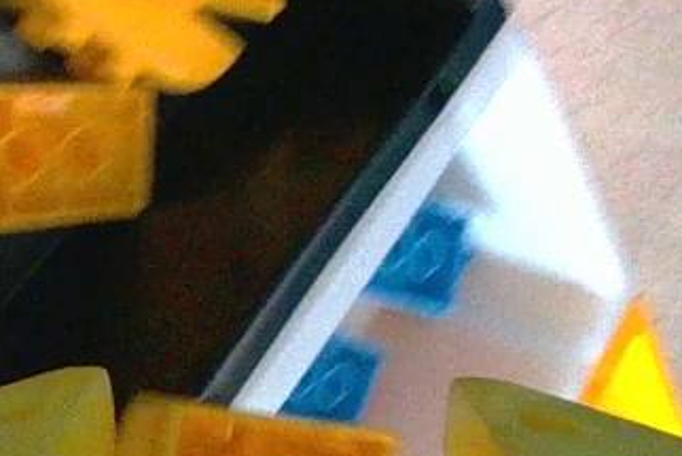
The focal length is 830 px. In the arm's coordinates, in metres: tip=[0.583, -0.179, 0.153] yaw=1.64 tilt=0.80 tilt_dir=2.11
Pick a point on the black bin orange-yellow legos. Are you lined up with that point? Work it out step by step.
Black bin orange-yellow legos: pixel (13, 160)
Going straight down, the gripper lands at: (277, 416)
Gap right in the image ≈ 0.018 m (measured in the arm's xy plane; from this camera angle, the point appears left of the landing spot)
Gap up in the image ≈ 0.011 m
Image right, in the arm's axes = (cos(yaw), sin(yaw)) = (cos(1.64), sin(1.64)) = (-0.069, 0.998)
Image up, in the arm's axes = (-sin(yaw), cos(yaw)) = (-0.998, -0.069)
Move = gap right × image right + gap up × image up = 0.018 × (-0.069, 0.998) + 0.011 × (-0.998, -0.069) = (-0.012, 0.017) m
New position = tip + move = (0.583, -0.179) + (-0.012, 0.017) = (0.571, -0.162) m
Distance to move = √((-0.012)² + 0.017²) = 0.021 m
Lined up (within 0.02 m)? 0.021 ≥ 0.02, so no
